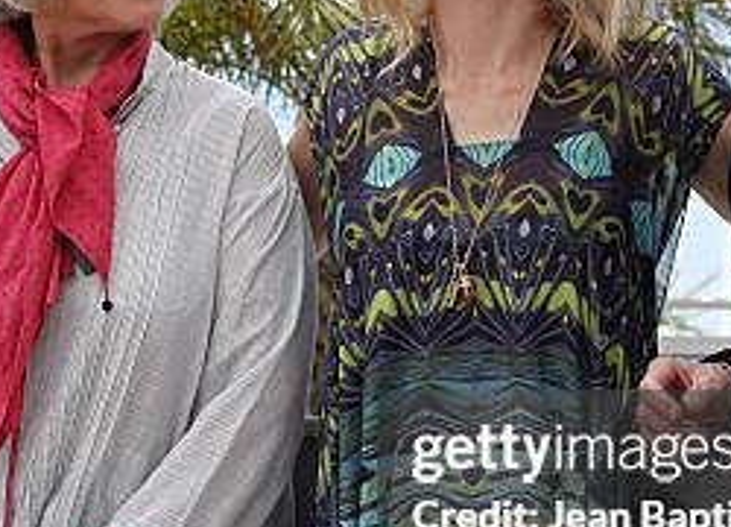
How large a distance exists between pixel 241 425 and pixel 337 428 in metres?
0.10

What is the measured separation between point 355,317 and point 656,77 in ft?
1.26

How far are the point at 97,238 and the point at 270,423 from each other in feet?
0.83

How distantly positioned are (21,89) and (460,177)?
0.49 metres

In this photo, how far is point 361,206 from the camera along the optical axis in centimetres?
232

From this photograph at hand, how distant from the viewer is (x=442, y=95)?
2353 mm

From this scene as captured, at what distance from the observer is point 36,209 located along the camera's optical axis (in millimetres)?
2327

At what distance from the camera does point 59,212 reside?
2325 mm

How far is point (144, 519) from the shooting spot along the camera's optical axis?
2.25 m

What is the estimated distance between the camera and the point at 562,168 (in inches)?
89.6

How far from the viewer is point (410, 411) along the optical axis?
2259mm

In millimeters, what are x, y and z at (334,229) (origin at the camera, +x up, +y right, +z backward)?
(34, -31, -2360)

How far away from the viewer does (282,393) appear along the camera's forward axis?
2330 millimetres

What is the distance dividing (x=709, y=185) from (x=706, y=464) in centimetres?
29

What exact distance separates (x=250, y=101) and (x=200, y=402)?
327 mm

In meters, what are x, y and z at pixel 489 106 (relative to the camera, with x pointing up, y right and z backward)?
(0.16, 0.12, -2.33)

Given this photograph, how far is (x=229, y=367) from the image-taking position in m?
2.33

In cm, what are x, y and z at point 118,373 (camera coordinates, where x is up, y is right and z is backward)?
(-11, -25, -231)
